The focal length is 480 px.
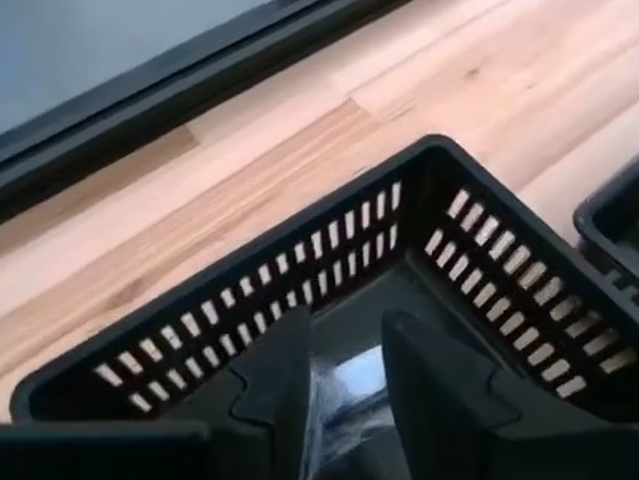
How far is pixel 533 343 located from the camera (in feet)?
0.564

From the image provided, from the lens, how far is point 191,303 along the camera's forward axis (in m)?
0.144

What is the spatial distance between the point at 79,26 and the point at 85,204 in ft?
5.838

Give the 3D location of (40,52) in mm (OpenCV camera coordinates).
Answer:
(-940, -630, 1598)

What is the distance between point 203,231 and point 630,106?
8.93 inches

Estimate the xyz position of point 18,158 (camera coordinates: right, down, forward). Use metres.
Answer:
(-0.136, -0.037, 0.213)

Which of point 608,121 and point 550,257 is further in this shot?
point 608,121

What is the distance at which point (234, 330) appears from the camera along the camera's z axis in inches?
6.53

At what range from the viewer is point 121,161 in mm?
233

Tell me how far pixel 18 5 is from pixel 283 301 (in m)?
2.081

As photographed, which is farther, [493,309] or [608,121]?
[608,121]

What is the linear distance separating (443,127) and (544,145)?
0.163ft

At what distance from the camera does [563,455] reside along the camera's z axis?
4.4 cm

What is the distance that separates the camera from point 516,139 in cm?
24.3

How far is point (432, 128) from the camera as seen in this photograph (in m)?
0.245

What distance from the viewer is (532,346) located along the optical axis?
0.172 metres

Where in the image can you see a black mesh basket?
(495, 288)

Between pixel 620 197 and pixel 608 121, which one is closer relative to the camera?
pixel 620 197
